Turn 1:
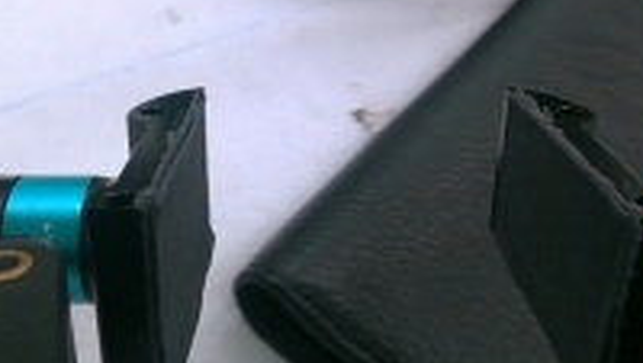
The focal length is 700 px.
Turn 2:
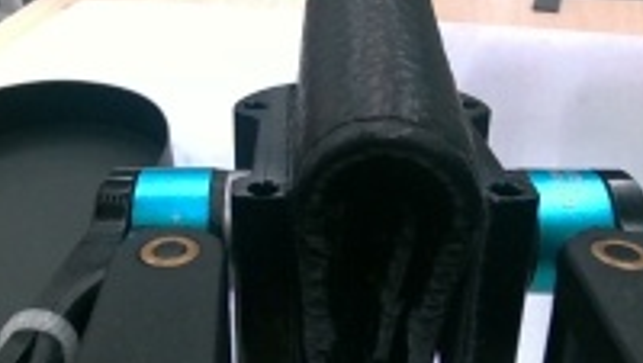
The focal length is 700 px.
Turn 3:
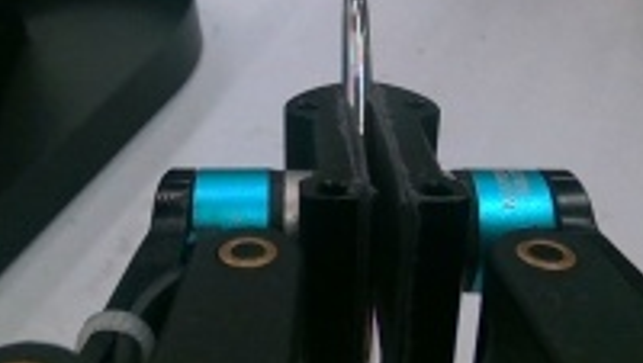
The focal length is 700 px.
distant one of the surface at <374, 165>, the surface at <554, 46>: The surface at <554, 46>
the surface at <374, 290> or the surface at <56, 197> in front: The surface at <374, 290>
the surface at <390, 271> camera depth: 0.087 metres
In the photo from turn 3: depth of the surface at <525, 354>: 0.066 metres
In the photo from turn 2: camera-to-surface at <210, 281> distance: 0.069 metres
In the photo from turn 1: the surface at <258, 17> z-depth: 0.195 metres
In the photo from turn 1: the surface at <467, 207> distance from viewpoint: 0.154 metres
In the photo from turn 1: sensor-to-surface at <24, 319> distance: 0.062 metres
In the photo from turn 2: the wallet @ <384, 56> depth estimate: 0.076 metres
